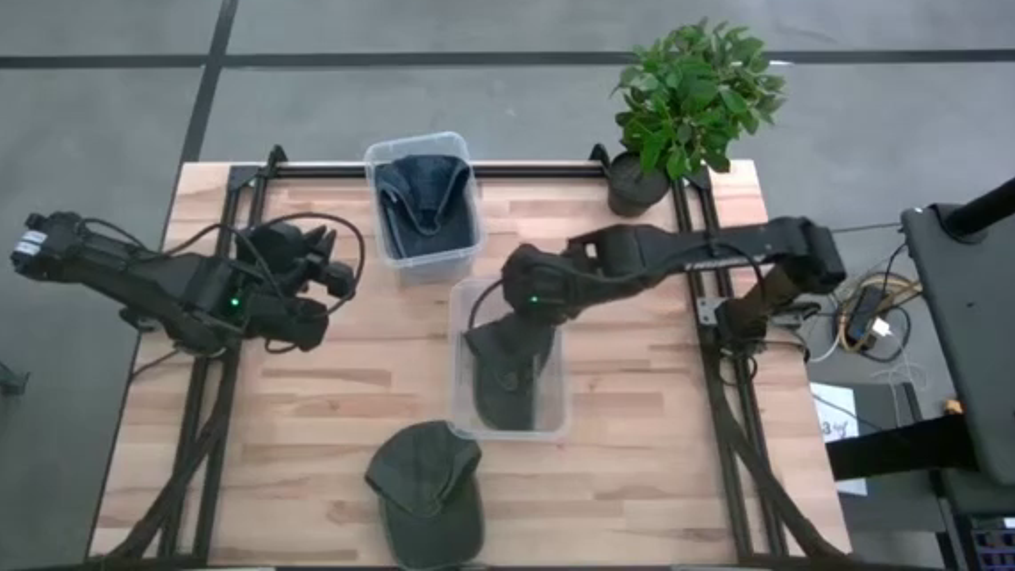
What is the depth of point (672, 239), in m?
0.634
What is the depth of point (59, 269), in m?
0.689
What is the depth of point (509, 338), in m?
0.729
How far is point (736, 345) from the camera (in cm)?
91.1
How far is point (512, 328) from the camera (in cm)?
73.4
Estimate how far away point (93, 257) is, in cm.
65.4
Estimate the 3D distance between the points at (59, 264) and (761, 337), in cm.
98.7
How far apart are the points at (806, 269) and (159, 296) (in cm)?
87.0
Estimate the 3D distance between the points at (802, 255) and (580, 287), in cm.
24.2
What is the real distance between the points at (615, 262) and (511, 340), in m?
0.182
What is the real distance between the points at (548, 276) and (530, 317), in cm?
12.8
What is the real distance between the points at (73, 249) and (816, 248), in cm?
87.3
